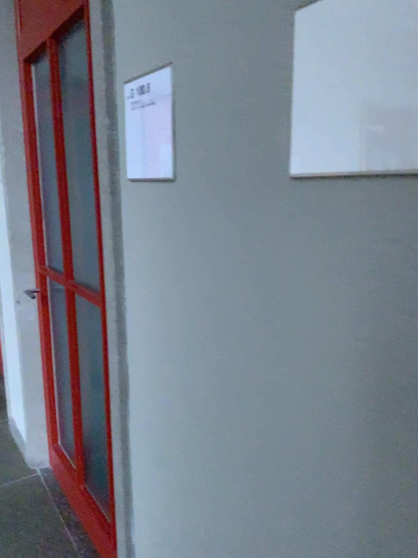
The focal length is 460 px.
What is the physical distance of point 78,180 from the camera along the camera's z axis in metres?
2.30

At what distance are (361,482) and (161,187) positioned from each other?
654 mm

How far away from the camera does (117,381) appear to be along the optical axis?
48.3 inches

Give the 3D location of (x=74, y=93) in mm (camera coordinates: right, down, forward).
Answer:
(-701, -936, 2416)

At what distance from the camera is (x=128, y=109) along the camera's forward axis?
1.06 metres

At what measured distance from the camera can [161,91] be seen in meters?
0.91

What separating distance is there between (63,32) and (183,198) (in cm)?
116

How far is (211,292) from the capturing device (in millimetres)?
850

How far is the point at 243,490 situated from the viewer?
824 mm

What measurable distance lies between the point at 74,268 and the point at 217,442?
52.4 inches

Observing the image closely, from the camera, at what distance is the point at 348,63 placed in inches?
21.4

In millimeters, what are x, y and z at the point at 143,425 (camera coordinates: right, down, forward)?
(-161, 380, 1156)

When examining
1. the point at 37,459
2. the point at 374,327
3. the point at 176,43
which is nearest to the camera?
the point at 374,327

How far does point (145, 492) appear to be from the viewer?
1.19m

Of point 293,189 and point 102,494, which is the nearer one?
point 293,189

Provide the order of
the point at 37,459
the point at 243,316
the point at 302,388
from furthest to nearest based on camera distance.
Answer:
the point at 37,459 → the point at 243,316 → the point at 302,388

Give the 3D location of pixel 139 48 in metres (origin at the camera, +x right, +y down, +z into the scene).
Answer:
(-0.15, -0.48, 0.98)

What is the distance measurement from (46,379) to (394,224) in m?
2.11

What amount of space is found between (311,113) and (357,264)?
20 centimetres

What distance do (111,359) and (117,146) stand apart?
1.80ft

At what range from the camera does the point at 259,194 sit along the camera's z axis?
71 cm

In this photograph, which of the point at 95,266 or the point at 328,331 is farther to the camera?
the point at 95,266

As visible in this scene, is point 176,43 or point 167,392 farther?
point 167,392
